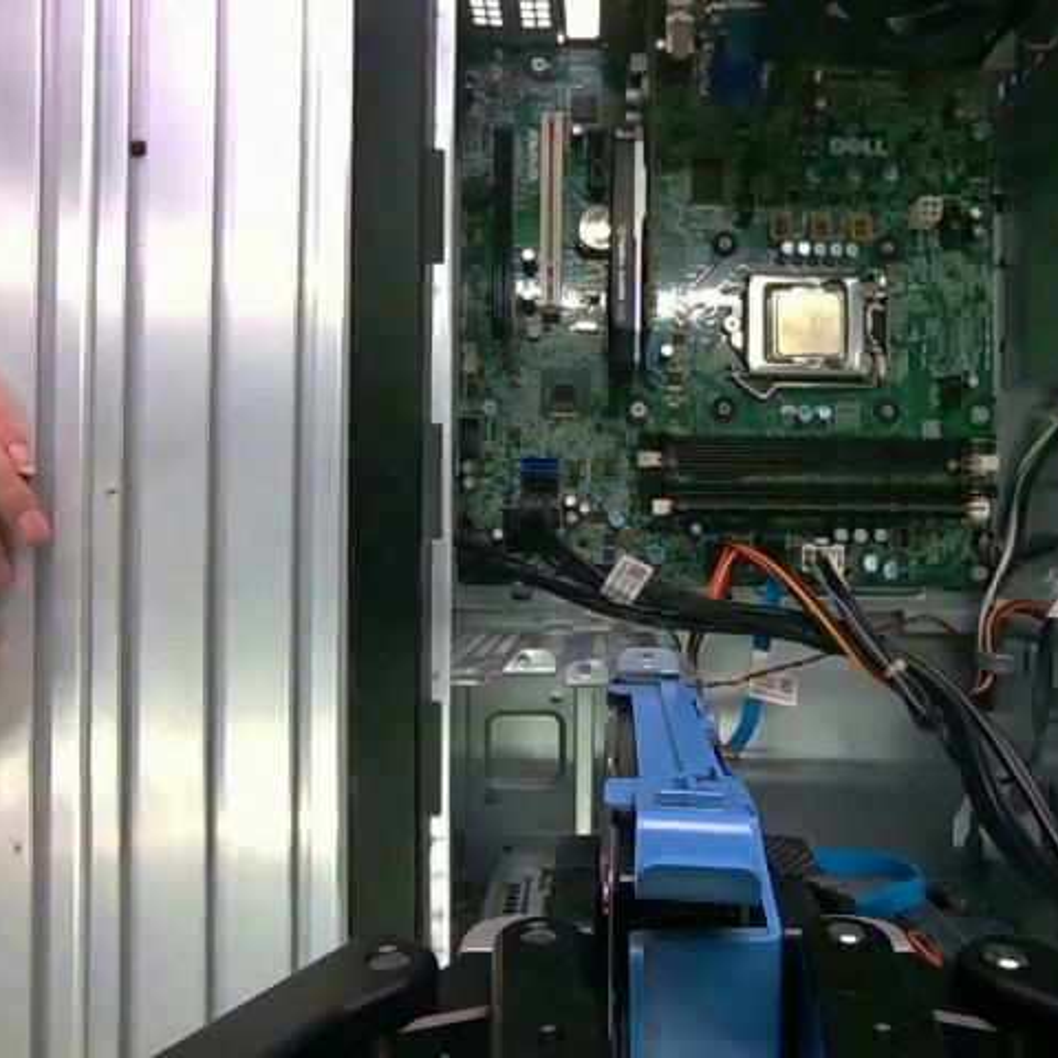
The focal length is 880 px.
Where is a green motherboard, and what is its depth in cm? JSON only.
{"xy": [814, 347], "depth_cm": 39.5}
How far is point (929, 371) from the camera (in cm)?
40.2
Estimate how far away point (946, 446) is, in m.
0.40
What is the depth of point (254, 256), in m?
0.41
